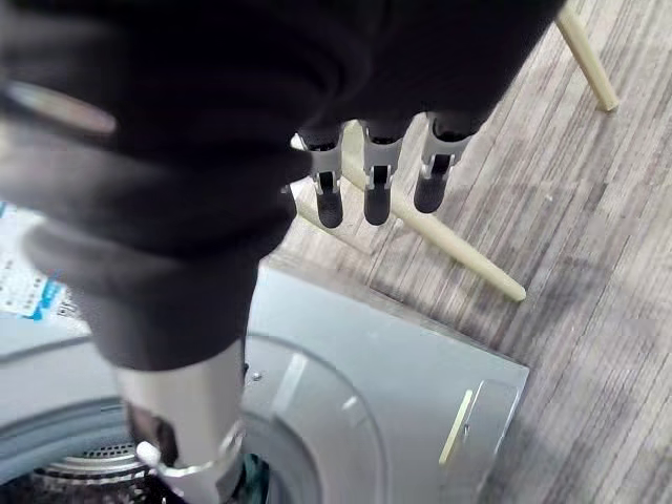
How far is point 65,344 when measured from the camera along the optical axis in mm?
196

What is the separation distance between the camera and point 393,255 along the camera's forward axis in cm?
77.3

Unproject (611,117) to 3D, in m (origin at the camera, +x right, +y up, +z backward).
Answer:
(0.442, 0.229, -0.499)

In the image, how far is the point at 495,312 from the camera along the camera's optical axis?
52.9 centimetres

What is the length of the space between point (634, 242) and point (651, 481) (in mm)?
274

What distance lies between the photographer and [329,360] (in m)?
0.282

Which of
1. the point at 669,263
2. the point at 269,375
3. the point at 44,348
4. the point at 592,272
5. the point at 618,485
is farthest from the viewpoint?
the point at 592,272

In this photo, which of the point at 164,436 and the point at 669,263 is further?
the point at 669,263

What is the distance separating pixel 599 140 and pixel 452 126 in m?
0.561

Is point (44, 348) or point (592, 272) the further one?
point (592, 272)

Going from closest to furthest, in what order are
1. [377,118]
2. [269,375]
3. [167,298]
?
[167,298] → [377,118] → [269,375]

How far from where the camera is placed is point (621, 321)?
399 mm

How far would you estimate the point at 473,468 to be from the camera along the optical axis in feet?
1.318

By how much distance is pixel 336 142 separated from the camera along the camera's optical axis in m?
0.142

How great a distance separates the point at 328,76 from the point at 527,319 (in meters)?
0.537

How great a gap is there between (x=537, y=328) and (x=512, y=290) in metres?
0.061

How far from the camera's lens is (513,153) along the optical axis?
614 millimetres

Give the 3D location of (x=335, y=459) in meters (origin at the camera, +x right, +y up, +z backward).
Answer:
(0.014, -0.174, -0.303)

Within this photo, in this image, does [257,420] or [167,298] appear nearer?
[167,298]

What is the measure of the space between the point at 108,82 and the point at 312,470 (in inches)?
12.74

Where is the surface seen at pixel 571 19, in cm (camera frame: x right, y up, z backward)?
(31.5, 31.2, -41.0)

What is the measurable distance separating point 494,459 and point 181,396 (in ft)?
1.591

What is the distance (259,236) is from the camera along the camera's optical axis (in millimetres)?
61
